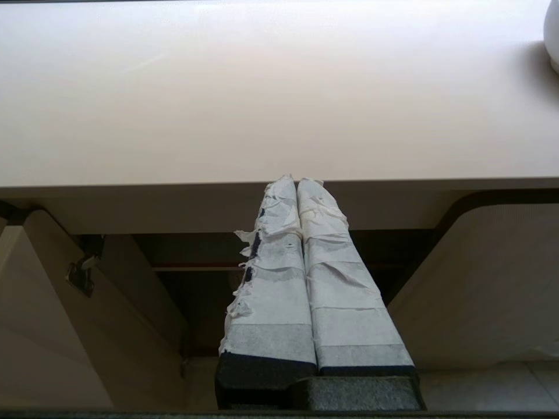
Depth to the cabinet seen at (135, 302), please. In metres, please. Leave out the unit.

0.557

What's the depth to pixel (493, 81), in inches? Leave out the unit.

14.4

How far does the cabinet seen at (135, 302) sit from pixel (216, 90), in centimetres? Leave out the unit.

35.8

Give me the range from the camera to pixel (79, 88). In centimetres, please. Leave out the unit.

34.6

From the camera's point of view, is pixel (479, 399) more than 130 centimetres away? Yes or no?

no

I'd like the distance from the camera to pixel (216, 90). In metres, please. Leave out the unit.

0.349

